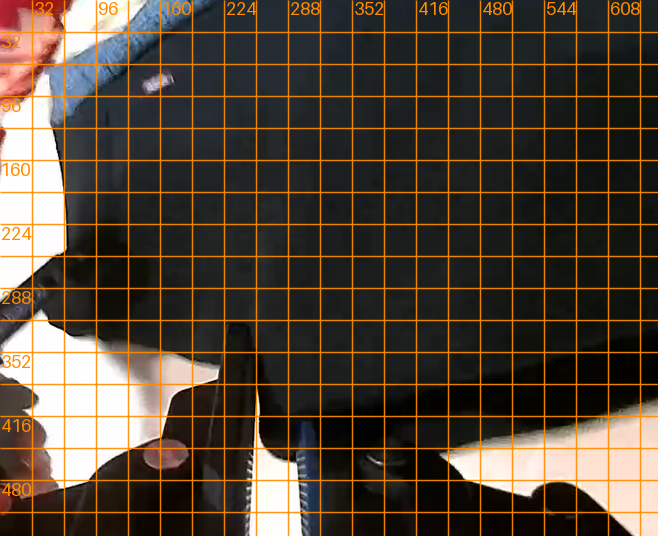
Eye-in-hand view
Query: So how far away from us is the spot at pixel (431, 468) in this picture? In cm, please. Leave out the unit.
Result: 8.2
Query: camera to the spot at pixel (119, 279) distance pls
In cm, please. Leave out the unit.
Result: 28.0
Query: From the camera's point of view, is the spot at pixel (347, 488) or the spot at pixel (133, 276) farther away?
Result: spot at pixel (133, 276)
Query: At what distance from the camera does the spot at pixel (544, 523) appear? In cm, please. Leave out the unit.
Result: 7.1
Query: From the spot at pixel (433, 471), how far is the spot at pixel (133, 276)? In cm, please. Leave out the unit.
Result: 22.9
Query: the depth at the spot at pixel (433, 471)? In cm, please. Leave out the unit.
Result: 8.1
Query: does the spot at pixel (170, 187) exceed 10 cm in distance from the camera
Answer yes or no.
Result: yes
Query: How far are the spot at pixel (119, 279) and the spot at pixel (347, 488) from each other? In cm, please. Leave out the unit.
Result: 22.6
